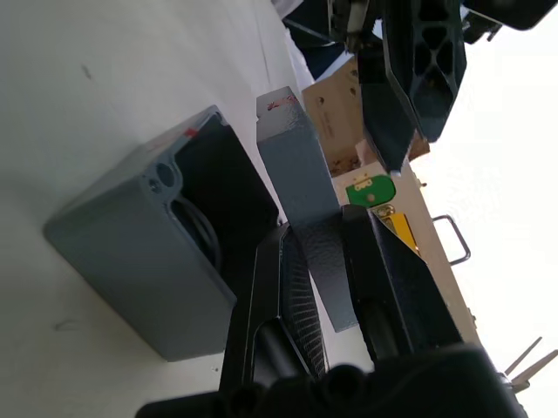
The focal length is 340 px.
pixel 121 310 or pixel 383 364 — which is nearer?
pixel 383 364

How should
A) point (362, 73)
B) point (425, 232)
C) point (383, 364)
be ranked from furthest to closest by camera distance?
point (425, 232), point (362, 73), point (383, 364)

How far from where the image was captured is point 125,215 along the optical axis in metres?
0.097

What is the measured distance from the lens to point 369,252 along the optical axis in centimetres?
6.9

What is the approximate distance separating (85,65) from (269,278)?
121mm

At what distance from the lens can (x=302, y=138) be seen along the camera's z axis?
85 millimetres

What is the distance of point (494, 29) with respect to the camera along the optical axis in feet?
0.492

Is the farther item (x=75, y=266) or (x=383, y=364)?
(x=75, y=266)

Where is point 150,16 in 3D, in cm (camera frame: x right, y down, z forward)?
(-7.6, -11.2, 19.8)

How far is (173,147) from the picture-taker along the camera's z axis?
0.104m

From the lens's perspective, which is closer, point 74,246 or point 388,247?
point 388,247

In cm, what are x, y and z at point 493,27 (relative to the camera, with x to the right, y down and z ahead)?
(9.4, -8.0, 14.9)

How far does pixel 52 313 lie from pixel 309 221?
7.9 centimetres

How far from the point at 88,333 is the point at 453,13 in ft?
0.533

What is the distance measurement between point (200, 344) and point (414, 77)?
121 millimetres

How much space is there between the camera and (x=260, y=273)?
0.250ft

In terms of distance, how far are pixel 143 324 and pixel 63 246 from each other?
0.039 meters

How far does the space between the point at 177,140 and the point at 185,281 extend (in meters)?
0.045

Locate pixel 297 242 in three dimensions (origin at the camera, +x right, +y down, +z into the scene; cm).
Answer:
(0.5, 1.0, 9.9)

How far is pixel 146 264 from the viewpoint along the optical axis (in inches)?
4.18

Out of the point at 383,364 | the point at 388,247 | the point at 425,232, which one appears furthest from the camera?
the point at 425,232

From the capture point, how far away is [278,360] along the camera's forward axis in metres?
0.064

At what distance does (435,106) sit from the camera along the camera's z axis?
4.72 inches
